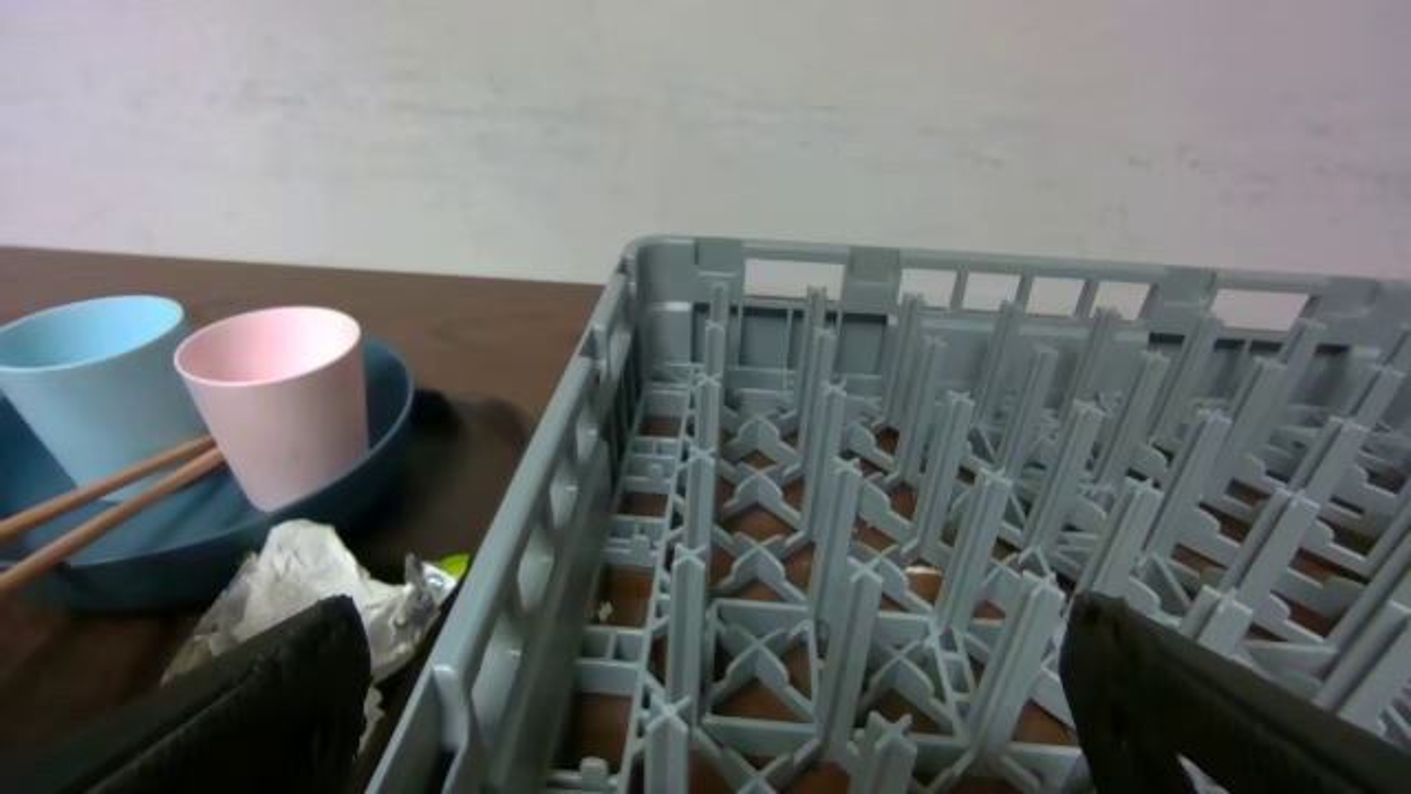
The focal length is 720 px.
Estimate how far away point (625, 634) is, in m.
0.280
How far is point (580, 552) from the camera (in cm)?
28.2
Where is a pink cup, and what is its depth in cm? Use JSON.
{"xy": [292, 453], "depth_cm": 31.4}
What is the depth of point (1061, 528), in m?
0.333
